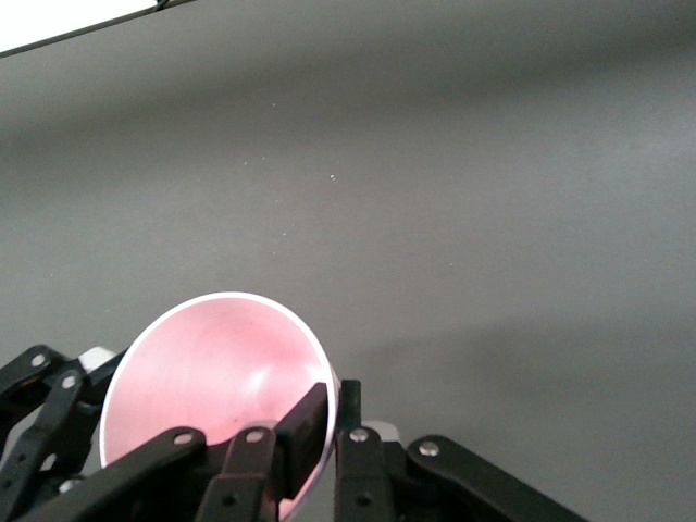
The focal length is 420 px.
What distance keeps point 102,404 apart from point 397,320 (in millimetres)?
292

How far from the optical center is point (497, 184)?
451 mm

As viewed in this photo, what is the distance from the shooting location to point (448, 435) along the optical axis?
0.456 m

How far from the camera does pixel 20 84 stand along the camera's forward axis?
0.518 m

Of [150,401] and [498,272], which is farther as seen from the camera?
[498,272]

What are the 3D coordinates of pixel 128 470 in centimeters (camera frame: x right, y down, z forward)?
(-5.3, 5.0, 9.9)

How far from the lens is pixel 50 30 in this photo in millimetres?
502

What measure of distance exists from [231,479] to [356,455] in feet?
0.101

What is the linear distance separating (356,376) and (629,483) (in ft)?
0.995

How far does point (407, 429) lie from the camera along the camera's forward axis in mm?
461

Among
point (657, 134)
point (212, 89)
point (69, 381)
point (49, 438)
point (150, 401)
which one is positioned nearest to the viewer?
point (150, 401)

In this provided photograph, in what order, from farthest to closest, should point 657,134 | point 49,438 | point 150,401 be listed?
point 657,134 → point 49,438 → point 150,401

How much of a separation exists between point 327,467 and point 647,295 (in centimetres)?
39.1

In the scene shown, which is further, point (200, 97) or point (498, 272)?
point (200, 97)

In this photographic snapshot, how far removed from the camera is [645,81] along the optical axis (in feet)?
1.421

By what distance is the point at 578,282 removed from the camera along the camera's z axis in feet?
1.445

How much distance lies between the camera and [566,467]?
0.441 m

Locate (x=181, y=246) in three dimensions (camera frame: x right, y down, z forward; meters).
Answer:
(-0.200, -0.019, 0.494)

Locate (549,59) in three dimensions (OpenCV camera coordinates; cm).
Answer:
(21.2, -21.7, 44.5)

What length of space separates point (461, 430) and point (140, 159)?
0.482 metres

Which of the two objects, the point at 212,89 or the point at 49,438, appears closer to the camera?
the point at 49,438

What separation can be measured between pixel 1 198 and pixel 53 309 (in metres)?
0.155

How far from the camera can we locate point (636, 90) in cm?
43.4
